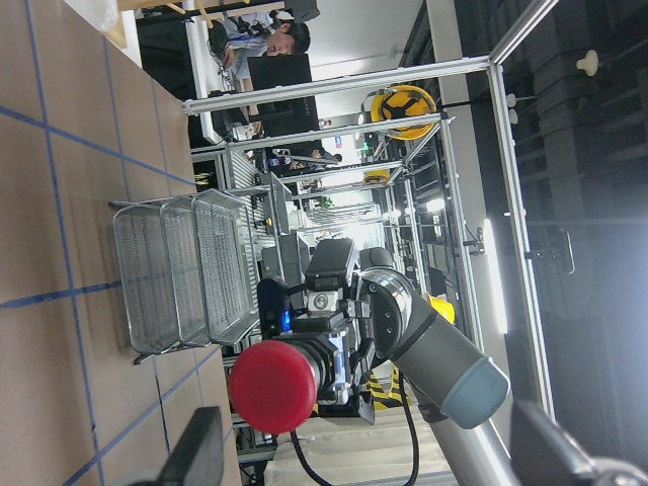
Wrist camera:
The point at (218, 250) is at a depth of 937 mm.
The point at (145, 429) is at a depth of 846 mm.
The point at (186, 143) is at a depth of 1353 mm.
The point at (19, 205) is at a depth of 588 mm.
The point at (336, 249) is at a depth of 347 mm.
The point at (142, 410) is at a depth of 847 mm.
